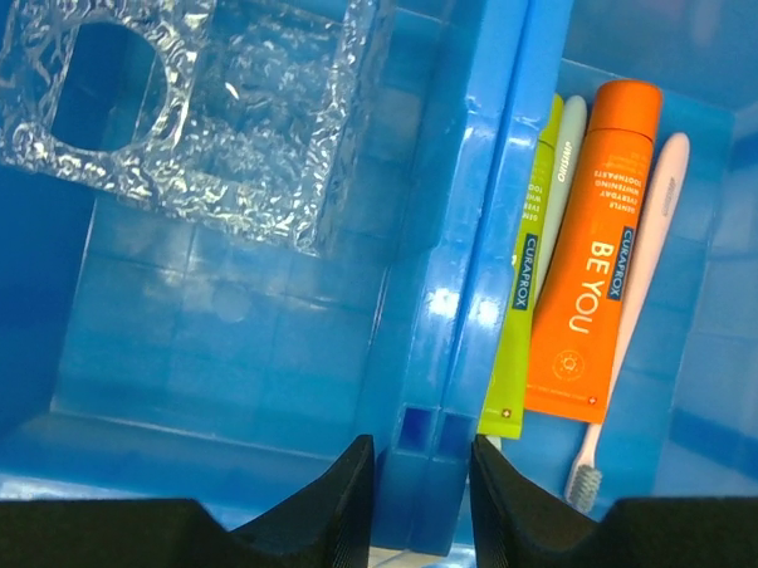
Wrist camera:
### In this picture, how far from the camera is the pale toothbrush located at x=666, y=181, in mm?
It's roughly 250 mm from the lens.

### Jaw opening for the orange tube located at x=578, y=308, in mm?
I'd put it at 31 mm.

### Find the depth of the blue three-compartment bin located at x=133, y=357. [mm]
Maybe 232 mm.

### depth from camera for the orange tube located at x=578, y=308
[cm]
Roughly 23.7 cm.

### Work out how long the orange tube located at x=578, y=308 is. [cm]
It comes to about 15.1 cm.

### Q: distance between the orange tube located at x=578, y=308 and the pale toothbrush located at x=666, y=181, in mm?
approx 74 mm

